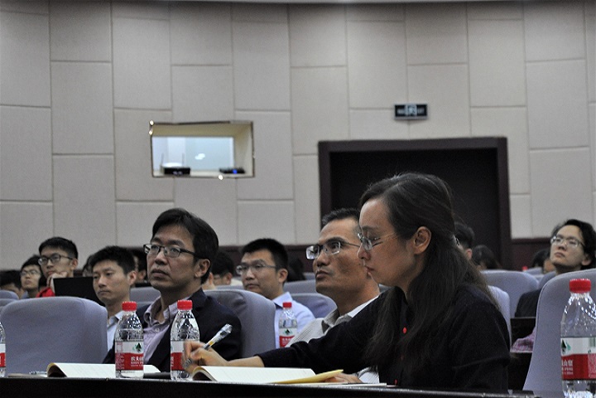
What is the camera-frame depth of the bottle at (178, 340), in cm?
285.0
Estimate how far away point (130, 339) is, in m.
2.869
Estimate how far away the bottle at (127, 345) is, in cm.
290.0
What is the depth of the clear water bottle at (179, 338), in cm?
285.0
